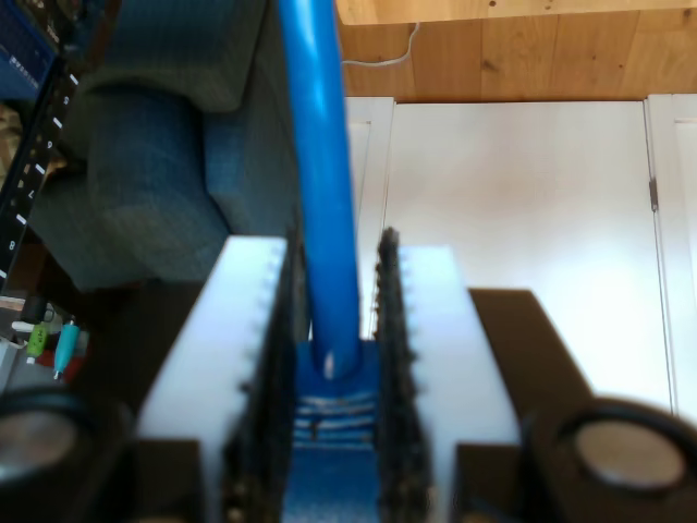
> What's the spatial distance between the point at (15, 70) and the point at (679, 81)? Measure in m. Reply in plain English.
The 3D distance between the point at (15, 70) and the point at (679, 81) comes to 2.18 meters.
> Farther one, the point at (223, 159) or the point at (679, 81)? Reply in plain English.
Between the point at (223, 159) and the point at (679, 81), the object deeper in the scene is the point at (679, 81).
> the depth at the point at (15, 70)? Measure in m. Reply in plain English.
The camera sees the point at (15, 70) at a depth of 0.50 meters.
